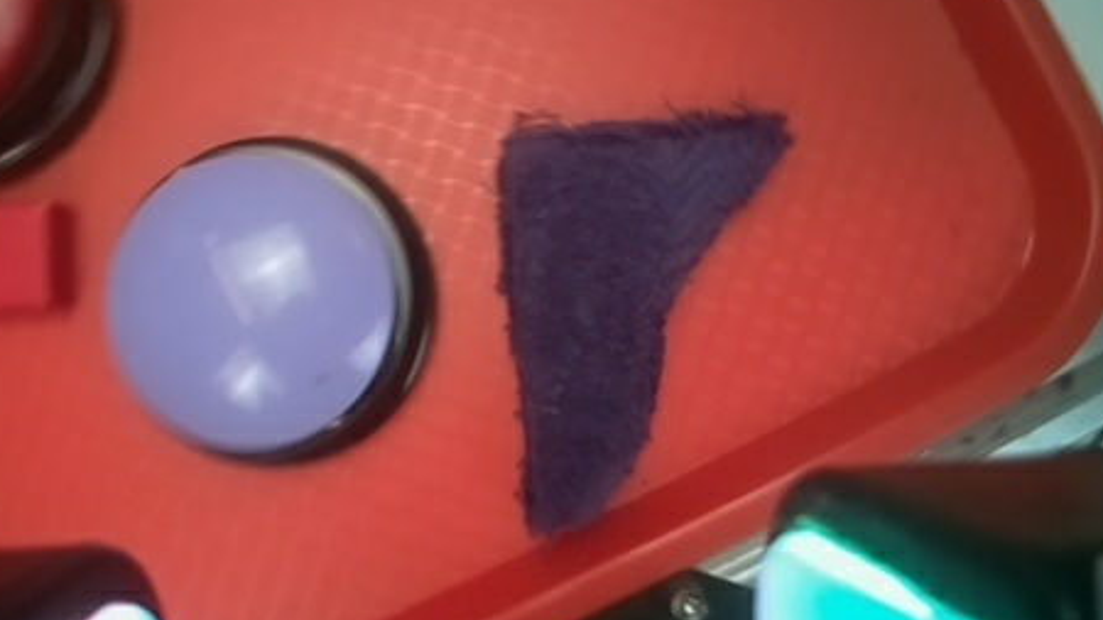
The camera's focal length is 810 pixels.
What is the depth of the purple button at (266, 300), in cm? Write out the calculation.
Real span ≈ 7.8 cm
Opposite edges: (109, 300), (427, 300)
Apparent span = 427 - 109 = 318 px
Depth = focal length * real span / apparent span = 810 * 7.8 / 318 = 19.9 cm
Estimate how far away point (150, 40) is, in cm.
22.6
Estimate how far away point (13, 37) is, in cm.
19.9
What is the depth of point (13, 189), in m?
0.22
